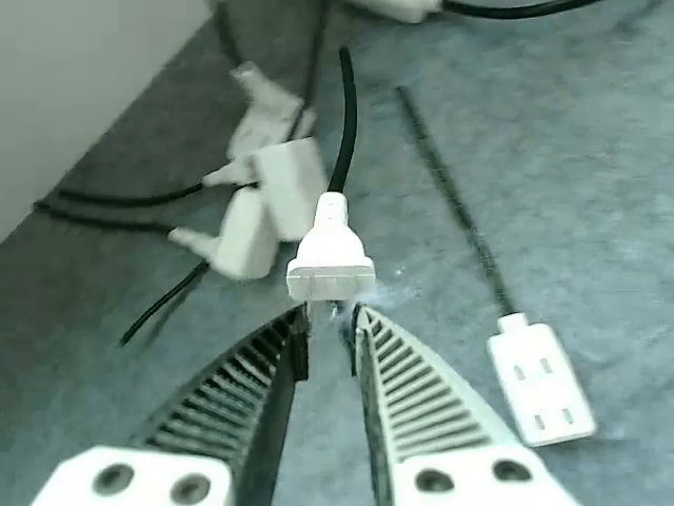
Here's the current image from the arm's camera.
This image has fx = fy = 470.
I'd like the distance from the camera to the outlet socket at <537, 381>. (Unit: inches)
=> approx. 8.0in
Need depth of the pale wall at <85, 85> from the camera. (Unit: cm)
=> approx. 30.5cm
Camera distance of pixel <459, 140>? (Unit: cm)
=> approx. 25.0cm
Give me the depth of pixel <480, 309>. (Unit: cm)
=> approx. 23.7cm
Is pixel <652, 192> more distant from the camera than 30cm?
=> no
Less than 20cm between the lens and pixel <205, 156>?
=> no
